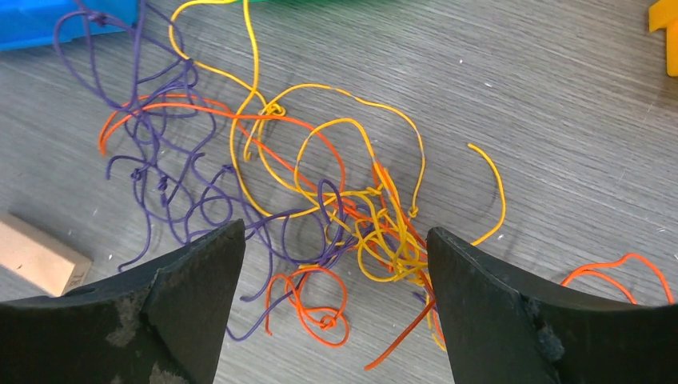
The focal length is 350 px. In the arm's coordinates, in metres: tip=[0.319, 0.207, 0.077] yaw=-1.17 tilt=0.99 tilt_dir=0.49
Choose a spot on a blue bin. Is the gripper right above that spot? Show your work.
Blue bin: at (29, 16)
Where the gripper would land: (348, 231)
Offset right in the image ≈ -0.175 m
Offset up in the image ≈ 0.119 m
Image right, in the arm's axes = (cos(yaw), sin(yaw)) = (cos(-1.17), sin(-1.17)) = (0.390, -0.921)
Image up, in the arm's axes = (-sin(yaw), cos(yaw)) = (0.921, 0.390)
Move = offset right · image right + offset up · image up = -0.175 · (0.390, -0.921) + 0.119 · (0.921, 0.390) = (0.041, 0.208) m
Goal = tip + move = (0.319, 0.207) + (0.041, 0.208) = (0.360, 0.415) m
Length of the move = √(0.041² + 0.208²) = 0.212 m
Lined up (within 0.02 m)? 0.212 ≥ 0.02, so no
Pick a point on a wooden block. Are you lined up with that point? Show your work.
Wooden block: at (36, 256)
Where the gripper would land: (348, 231)
Offset right in the image ≈ -0.200 m
Offset up in the image ≈ -0.017 m
Image right, in the arm's axes = (cos(yaw), sin(yaw)) = (cos(-1.17), sin(-1.17)) = (0.390, -0.921)
Image up, in the arm's axes = (-sin(yaw), cos(yaw)) = (0.921, 0.390)
Move = offset right · image right + offset up · image up = -0.200 · (0.390, -0.921) + (-0.017) · (0.921, 0.390) = (-0.094, 0.178) m
Goal = tip + move = (0.319, 0.207) + (-0.094, 0.178) = (0.225, 0.385) m
Length of the move = √((-0.094)² + 0.178²) = 0.201 m
Lined up (within 0.02 m)? 0.201 ≥ 0.02, so no
